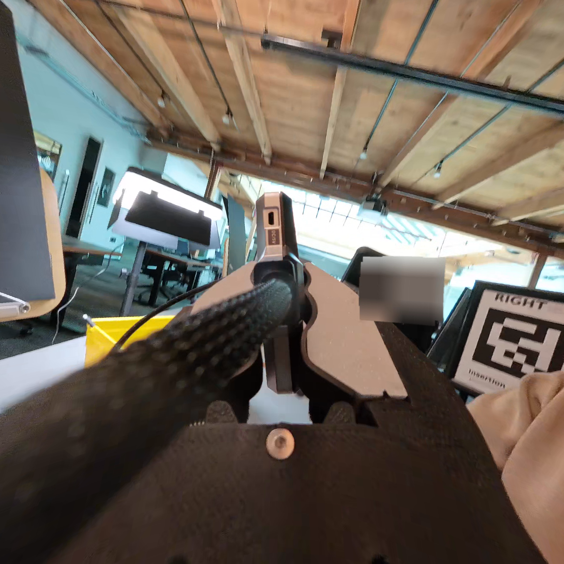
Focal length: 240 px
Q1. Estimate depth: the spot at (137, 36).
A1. ~283 centimeters.

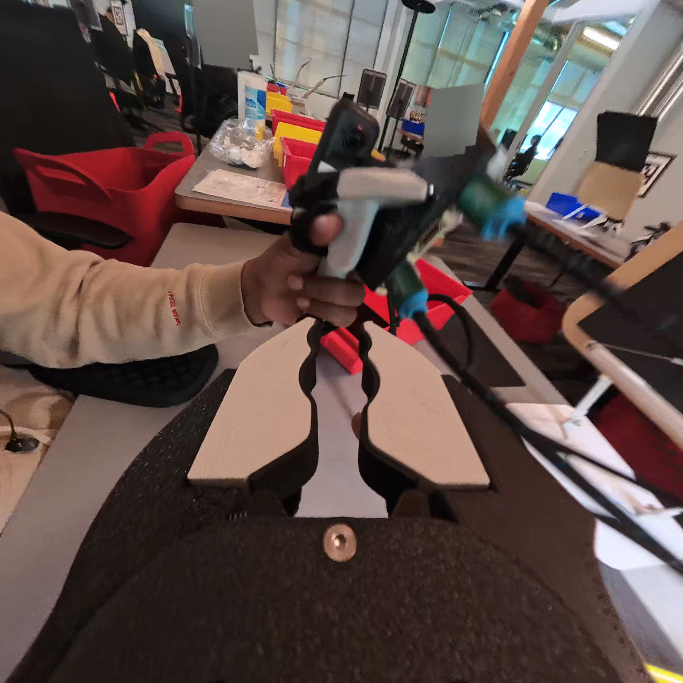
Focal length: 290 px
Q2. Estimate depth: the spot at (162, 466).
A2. ~6 centimeters.

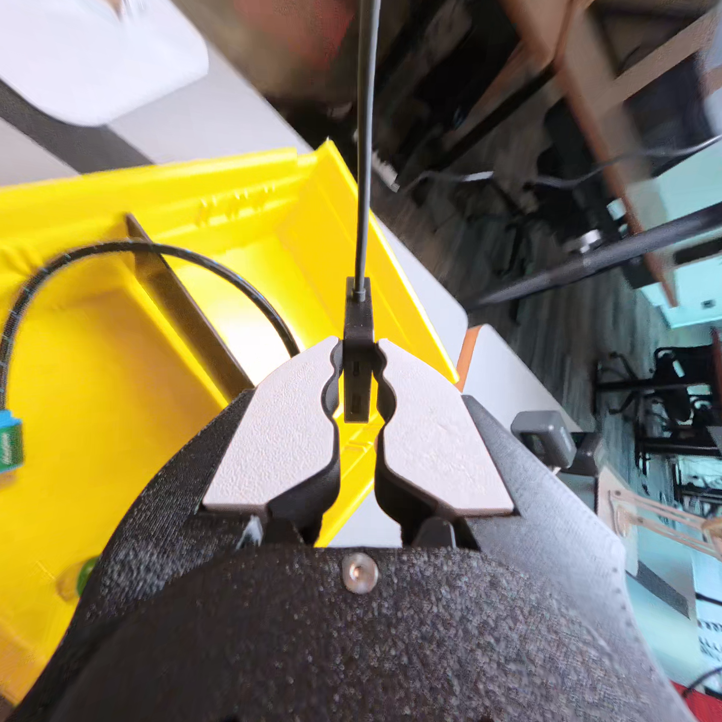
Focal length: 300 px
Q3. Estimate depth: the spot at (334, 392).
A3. ~10 centimeters.

